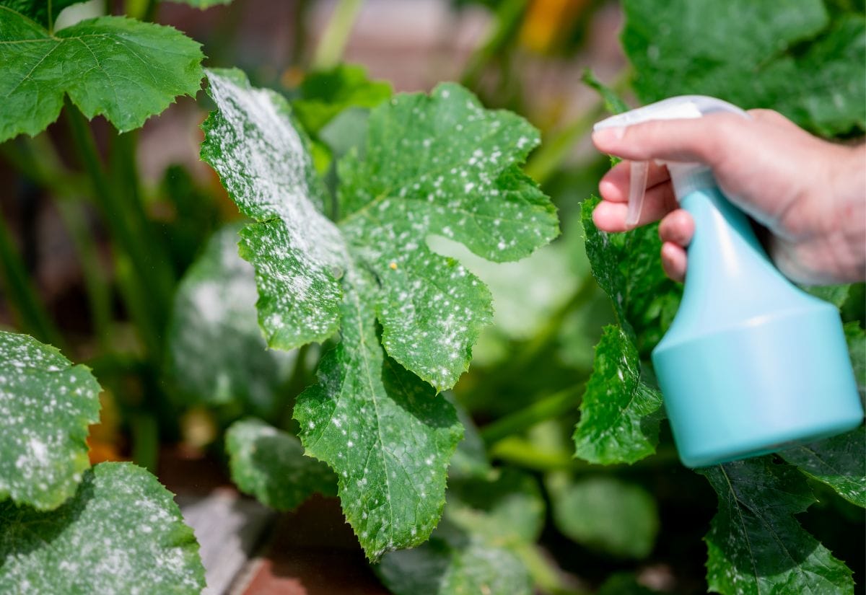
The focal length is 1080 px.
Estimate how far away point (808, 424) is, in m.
0.456
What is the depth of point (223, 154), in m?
0.532
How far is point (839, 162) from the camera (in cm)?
48.7
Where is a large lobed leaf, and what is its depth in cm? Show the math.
Position in the image: (378, 278)
Opposite edges: (375, 109), (399, 545)
Span in the image = √((399 - 375)² + (545 - 109)²) = 437 px
Physical span ≈ 23.0 cm
Depth = focal length · physical span / span in the image = 1080 · 23.0 / 437 = 56.8 cm
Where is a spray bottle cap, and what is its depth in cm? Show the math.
Position in the image: (677, 169)
Opposite edges: (625, 223), (696, 95)
Span in the image = √((696 - 625)² + (223 - 95)²) = 146 px
Physical span ≈ 6.8 cm
Depth = focal length · physical span / span in the image = 1080 · 6.8 / 146 = 50.3 cm
